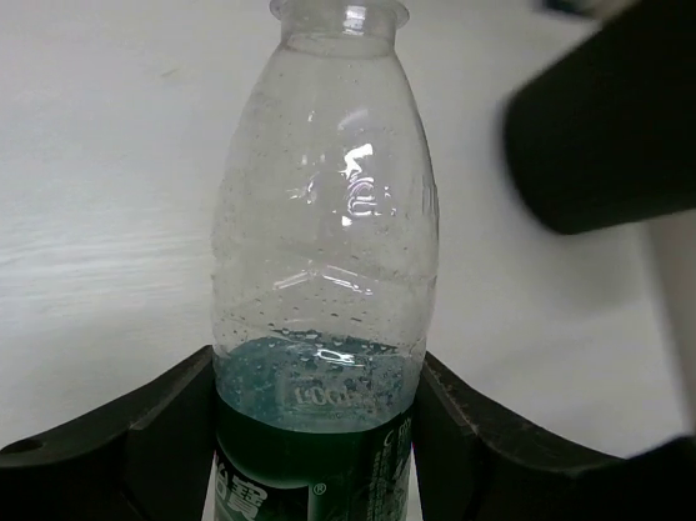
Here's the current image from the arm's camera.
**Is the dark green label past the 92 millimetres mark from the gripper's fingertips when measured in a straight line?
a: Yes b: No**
b

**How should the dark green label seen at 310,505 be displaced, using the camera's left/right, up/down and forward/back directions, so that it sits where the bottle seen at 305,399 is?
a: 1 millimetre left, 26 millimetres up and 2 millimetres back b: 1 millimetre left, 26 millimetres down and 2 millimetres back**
a

